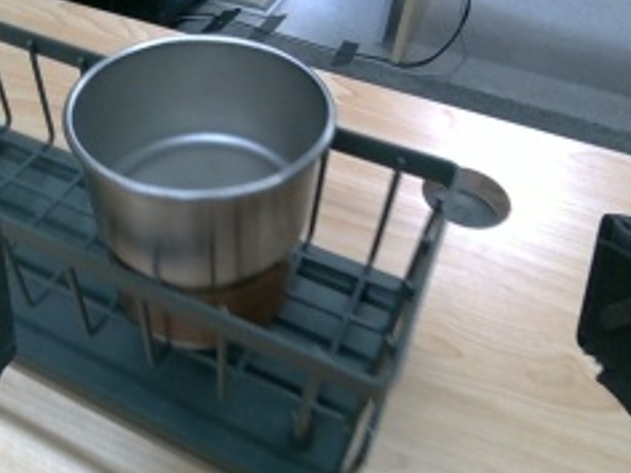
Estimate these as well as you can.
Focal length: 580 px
For a 10 centimeters opening, is the stainless steel cup narrow enough?
(A) Yes
(B) No
A
What is the distance between the camera and the stainless steel cup?
(A) 21.4 centimeters
(B) 72.8 centimeters
(C) 32.2 centimeters
(D) 48.4 centimeters
A
